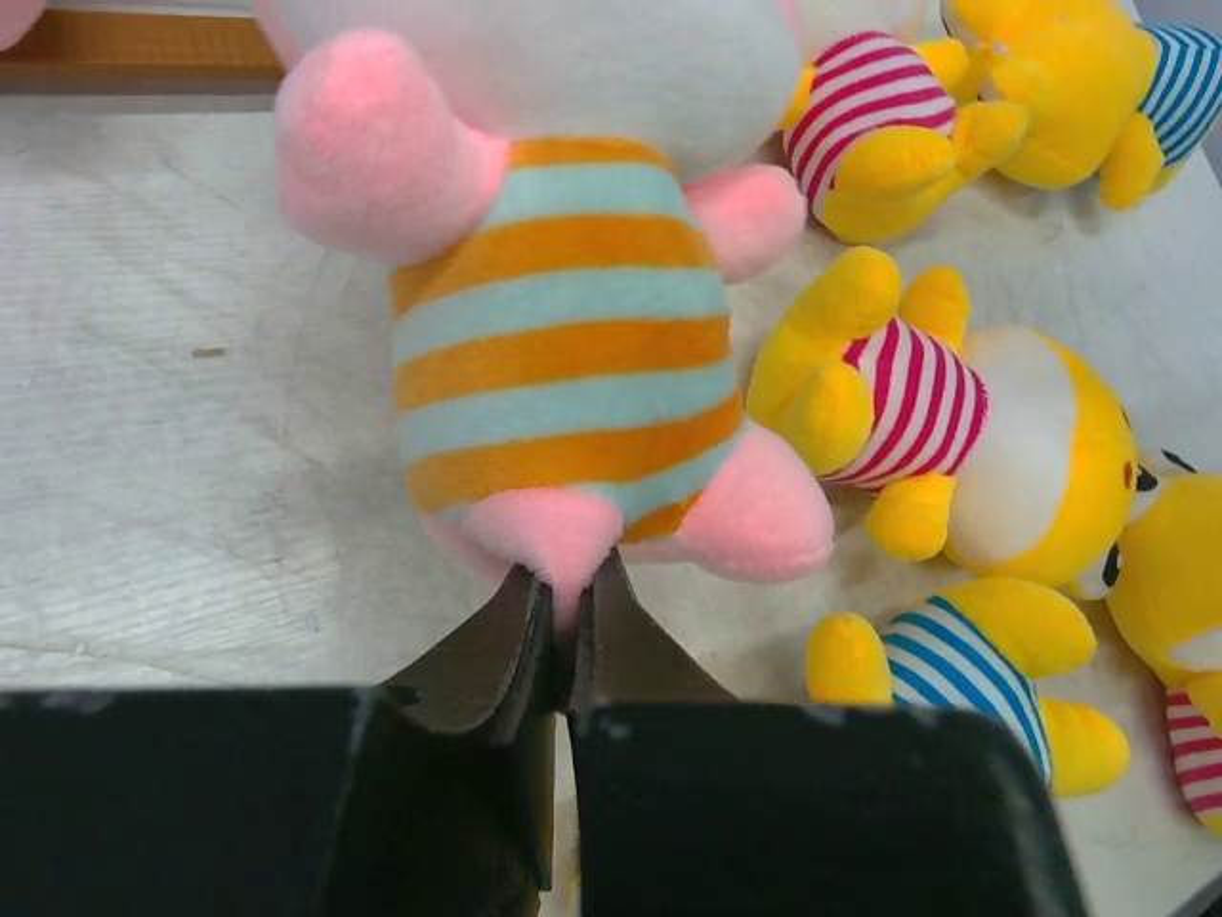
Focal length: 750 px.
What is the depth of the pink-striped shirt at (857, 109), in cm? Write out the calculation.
True span: about 7.2 cm
Endpoints: (788, 152), (928, 67)
Span in the image = sqrt((928 - 788)^2 + (152 - 67)^2) = 164 px
Distance = focal length * true span / span in the image = 750 * 7.2 / 164 = 32.9 cm
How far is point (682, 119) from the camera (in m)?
0.140
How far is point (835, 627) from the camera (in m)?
0.245
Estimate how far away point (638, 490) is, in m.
0.137
